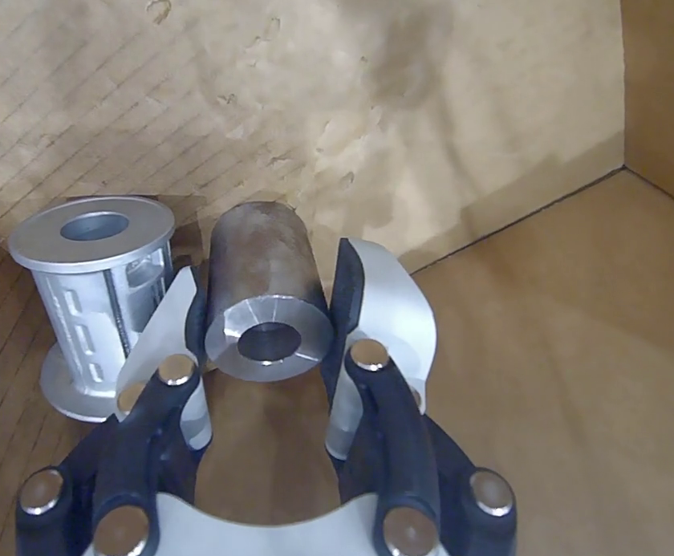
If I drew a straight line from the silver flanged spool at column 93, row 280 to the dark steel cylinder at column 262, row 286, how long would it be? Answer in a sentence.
The segment joining the silver flanged spool at column 93, row 280 and the dark steel cylinder at column 262, row 286 has a length of 1.8 inches.
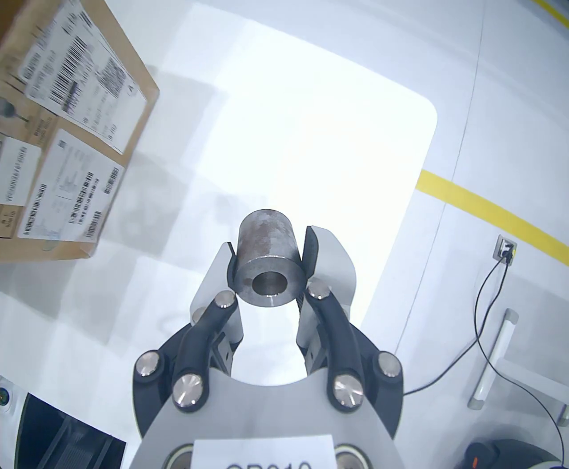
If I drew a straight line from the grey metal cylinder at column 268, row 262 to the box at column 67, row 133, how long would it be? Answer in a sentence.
The segment joining the grey metal cylinder at column 268, row 262 and the box at column 67, row 133 has a length of 8.8 inches.
